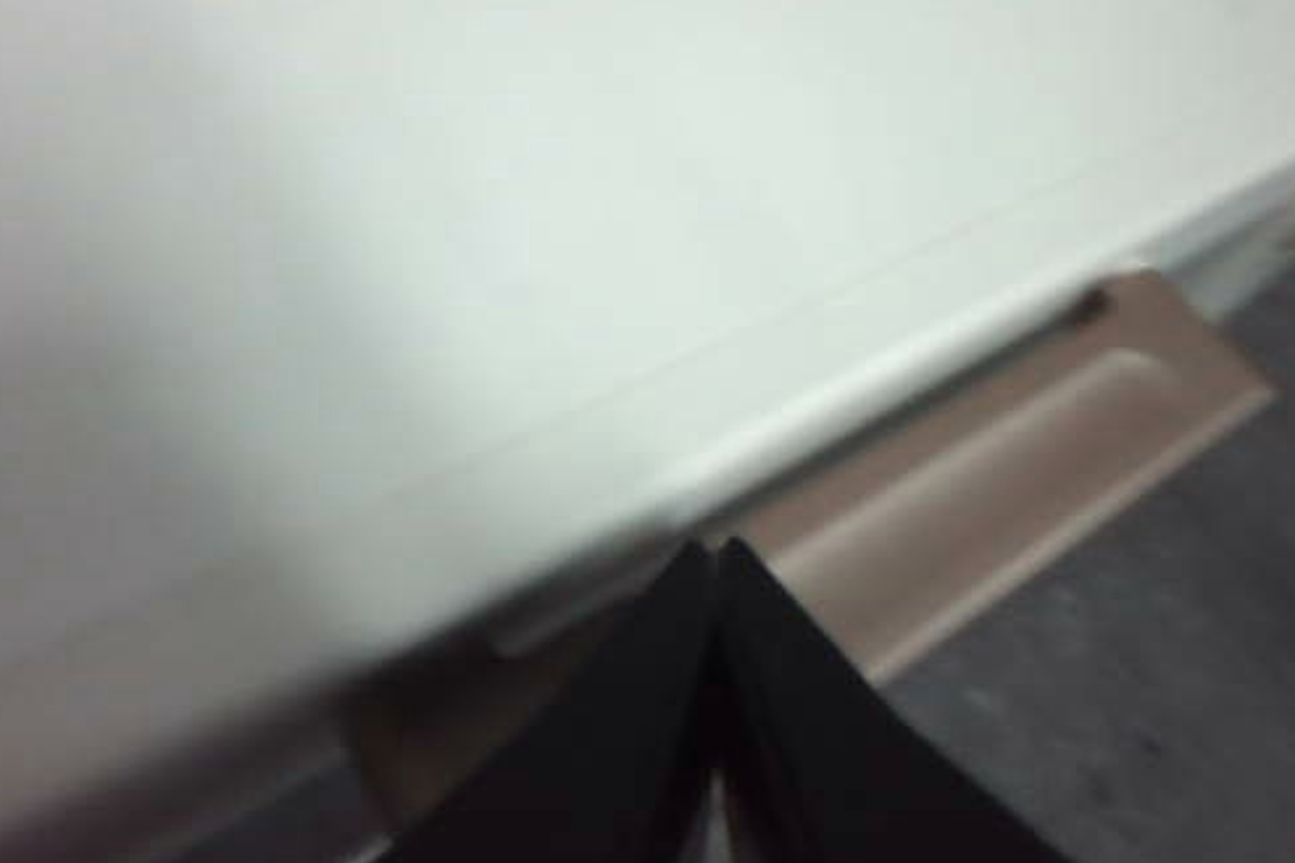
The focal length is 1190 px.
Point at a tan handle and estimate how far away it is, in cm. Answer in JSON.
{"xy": [940, 514], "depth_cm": 15.0}
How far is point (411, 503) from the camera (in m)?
0.119
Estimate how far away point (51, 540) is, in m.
0.109
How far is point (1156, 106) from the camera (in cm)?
18.7
